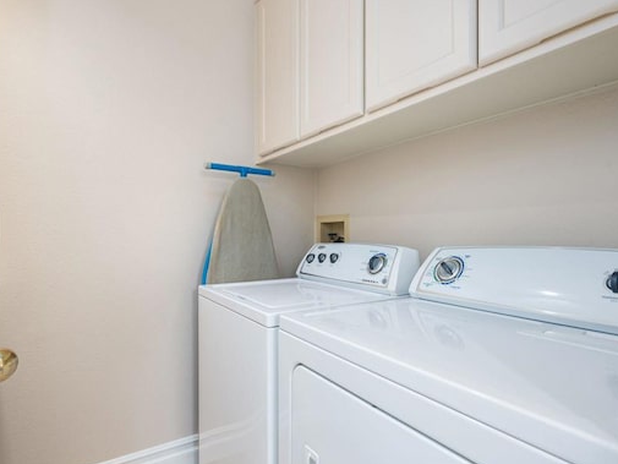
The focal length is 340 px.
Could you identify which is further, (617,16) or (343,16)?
(343,16)

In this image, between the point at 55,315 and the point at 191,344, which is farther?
the point at 191,344

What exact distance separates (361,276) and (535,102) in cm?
83

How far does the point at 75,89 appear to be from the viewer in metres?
1.45

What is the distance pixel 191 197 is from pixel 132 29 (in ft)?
2.64

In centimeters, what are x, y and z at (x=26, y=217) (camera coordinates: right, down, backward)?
(-114, -6, -135)

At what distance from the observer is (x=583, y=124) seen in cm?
106

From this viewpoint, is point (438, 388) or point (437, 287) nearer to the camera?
point (438, 388)

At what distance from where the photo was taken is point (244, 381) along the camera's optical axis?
1037mm

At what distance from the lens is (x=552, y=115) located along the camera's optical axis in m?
1.13

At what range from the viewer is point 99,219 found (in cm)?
150

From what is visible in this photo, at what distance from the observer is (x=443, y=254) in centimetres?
120

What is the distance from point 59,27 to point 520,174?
1.90 metres

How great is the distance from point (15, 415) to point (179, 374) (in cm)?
64

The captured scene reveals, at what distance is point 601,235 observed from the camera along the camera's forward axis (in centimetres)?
102

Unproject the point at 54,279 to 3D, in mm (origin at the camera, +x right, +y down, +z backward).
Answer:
(-1075, 203, -1401)

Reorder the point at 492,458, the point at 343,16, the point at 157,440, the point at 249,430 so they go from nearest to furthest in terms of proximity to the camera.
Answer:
the point at 492,458, the point at 249,430, the point at 343,16, the point at 157,440

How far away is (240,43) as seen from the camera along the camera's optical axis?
6.15ft

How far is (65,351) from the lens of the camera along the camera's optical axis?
4.66 feet

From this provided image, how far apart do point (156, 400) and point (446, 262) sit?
1.47m

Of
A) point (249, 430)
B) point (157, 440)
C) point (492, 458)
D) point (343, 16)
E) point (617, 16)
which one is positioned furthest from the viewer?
point (157, 440)

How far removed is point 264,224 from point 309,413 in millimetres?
1161

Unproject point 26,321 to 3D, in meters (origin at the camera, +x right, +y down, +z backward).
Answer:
(-1.15, 0.36, -1.35)
